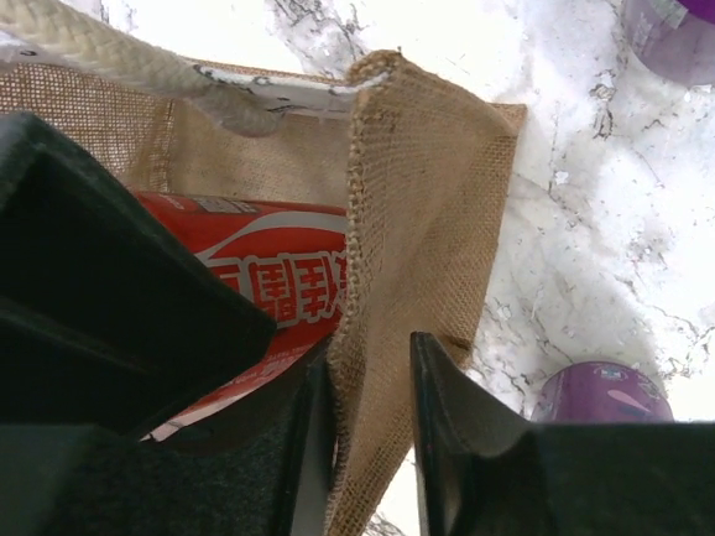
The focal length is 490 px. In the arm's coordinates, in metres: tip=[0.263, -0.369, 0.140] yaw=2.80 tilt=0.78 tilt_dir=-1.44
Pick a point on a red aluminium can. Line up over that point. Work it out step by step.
Red aluminium can: at (278, 253)
Where the gripper would land: (386, 337)
Offset right in the picture ≈ -0.026 m
Offset up in the picture ≈ 0.028 m
Picture right, in the arm's axes = (cos(yaw), sin(yaw)) = (cos(2.80), sin(2.80)) = (-0.942, 0.335)
Picture up, in the arm's axes = (-sin(yaw), cos(yaw)) = (-0.335, -0.942)
Move = offset right × picture right + offset up × picture up = -0.026 × (-0.942, 0.335) + 0.028 × (-0.335, -0.942) = (0.015, -0.035) m
Target = tip + move = (0.263, -0.369) + (0.015, -0.035) = (0.278, -0.404) m
Distance to move = √(0.015² + (-0.035)²) = 0.038 m
Lined up already (within 0.02 m)? 0.038 ≥ 0.02, so no
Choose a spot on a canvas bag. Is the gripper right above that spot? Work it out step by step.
Canvas bag: at (391, 144)
Where the gripper would land: (386, 337)
Offset right in the picture ≈ 0.012 m
Offset up in the picture ≈ 0.057 m
Picture right, in the arm's axes = (cos(yaw), sin(yaw)) = (cos(2.80), sin(2.80)) = (-0.942, 0.335)
Picture up, in the arm's axes = (-sin(yaw), cos(yaw)) = (-0.335, -0.942)
Move = offset right × picture right + offset up × picture up = 0.012 × (-0.942, 0.335) + 0.057 × (-0.335, -0.942) = (-0.030, -0.050) m
Target = tip + move = (0.263, -0.369) + (-0.030, -0.050) = (0.233, -0.419) m
Distance to move = √((-0.030)² + (-0.050)²) = 0.058 m
Lined up (within 0.02 m)? 0.058 ≥ 0.02, so no
